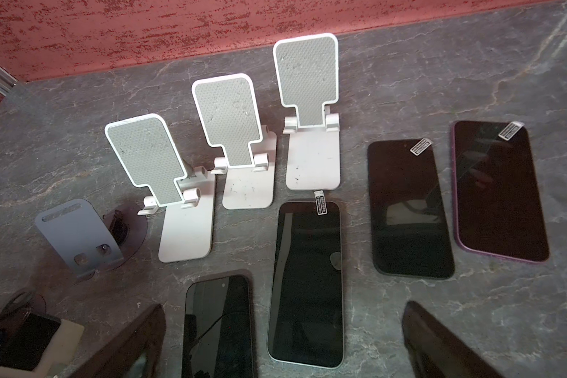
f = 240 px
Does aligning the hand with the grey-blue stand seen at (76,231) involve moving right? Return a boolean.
False
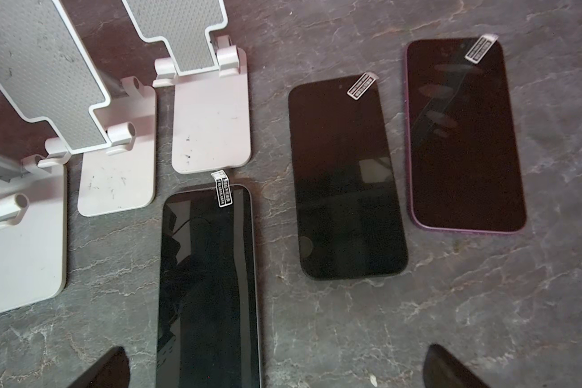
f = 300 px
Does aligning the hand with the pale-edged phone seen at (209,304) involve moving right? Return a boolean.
False
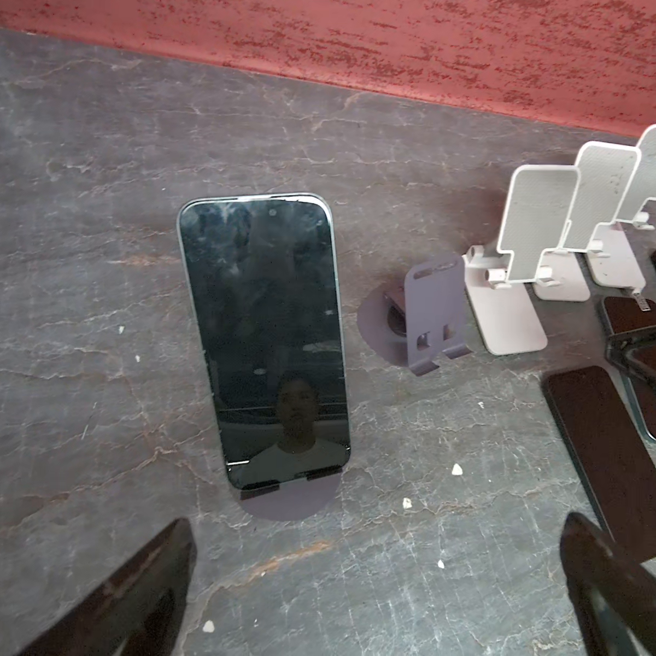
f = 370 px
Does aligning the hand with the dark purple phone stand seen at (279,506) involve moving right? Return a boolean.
False
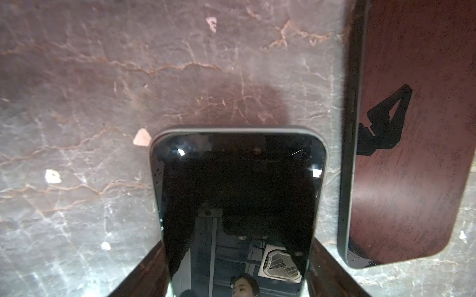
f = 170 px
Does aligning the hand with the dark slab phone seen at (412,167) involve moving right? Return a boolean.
True
